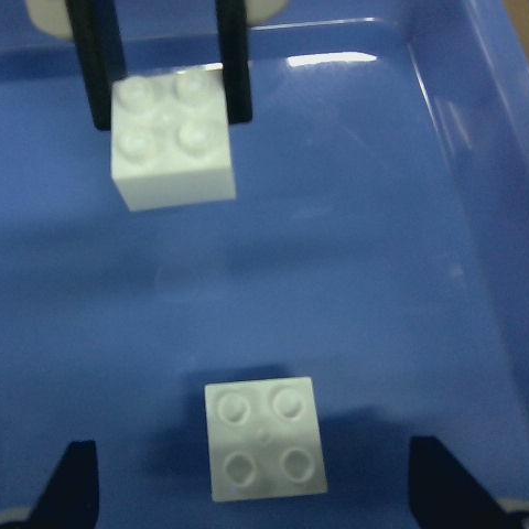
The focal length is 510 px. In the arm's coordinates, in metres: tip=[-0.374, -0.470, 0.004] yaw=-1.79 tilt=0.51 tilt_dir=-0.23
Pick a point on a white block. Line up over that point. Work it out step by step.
White block: pixel (262, 421)
Where the gripper would land: (249, 449)
Gap right in the image ≈ 0.003 m
Gap up in the image ≈ 0.007 m
Image right, in the arm's axes = (cos(yaw), sin(yaw)) = (cos(-1.79), sin(-1.79)) = (-0.217, -0.976)
Image up, in the arm's axes = (-sin(yaw), cos(yaw)) = (0.976, -0.217)
Move = gap right · image right + gap up · image up = 0.003 · (-0.217, -0.976) + 0.007 · (0.976, -0.217) = (0.006, -0.004) m
Goal = tip + move = (-0.374, -0.470) + (0.006, -0.004) = (-0.368, -0.474) m
Distance to move = √(0.006² + (-0.004)²) = 0.007 m
Already lined up (within 0.02 m)? 0.007 < 0.02, so yes
